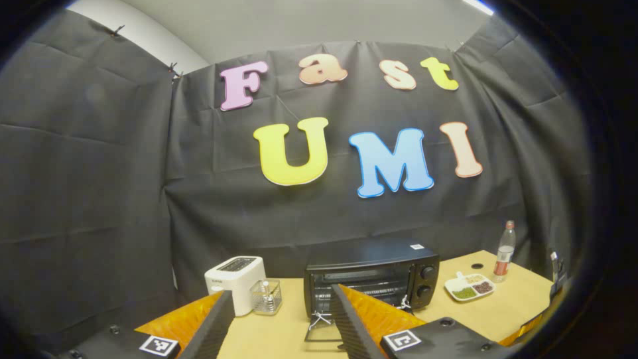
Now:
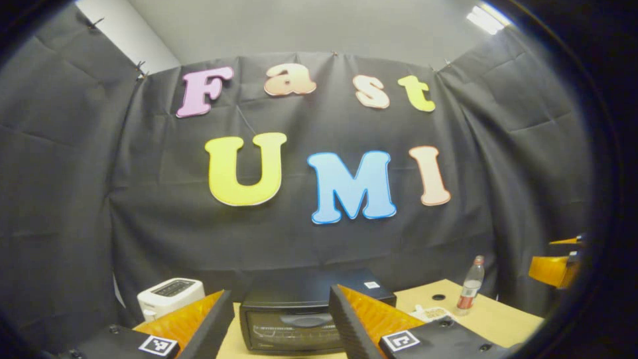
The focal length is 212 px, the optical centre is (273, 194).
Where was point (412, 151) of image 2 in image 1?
[442, 127]
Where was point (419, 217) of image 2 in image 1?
[455, 188]
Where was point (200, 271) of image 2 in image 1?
[257, 249]
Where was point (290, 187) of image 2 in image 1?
[336, 165]
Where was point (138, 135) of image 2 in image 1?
[186, 130]
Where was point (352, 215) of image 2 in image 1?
[394, 188]
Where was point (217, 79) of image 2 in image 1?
[253, 74]
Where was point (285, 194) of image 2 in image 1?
[332, 172]
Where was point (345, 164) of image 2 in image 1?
[384, 141]
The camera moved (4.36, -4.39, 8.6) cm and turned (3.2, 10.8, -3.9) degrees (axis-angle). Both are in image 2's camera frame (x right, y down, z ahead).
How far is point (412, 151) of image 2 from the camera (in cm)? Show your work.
Same point in image 1: (442, 127)
Lens distortion: too large to triangulate
Estimated depth ~ 84.9 cm
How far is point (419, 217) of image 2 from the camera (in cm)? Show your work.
Same point in image 1: (455, 188)
Lens distortion: too large to triangulate
Estimated depth ~ 77.1 cm
